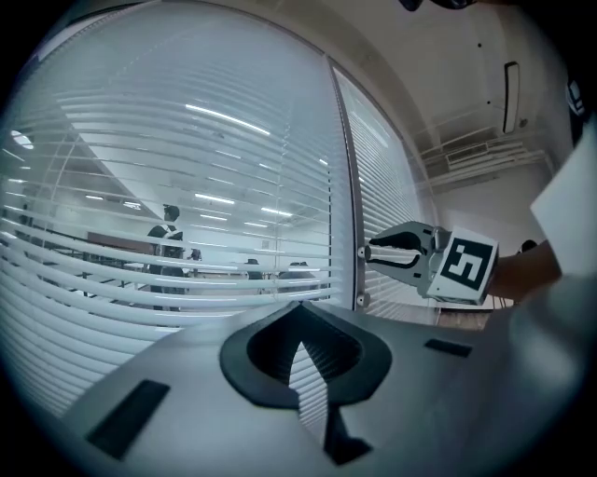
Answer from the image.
- Distance of pixel (389, 270) from camera < 37 cm? (yes/no)
- Yes.
- Distance of pixel (362, 146) from camera < 31 cm? (yes/no)
- No.
- Distance of pixel (362, 229) from camera < 70 cm? (yes/no)
- Yes.
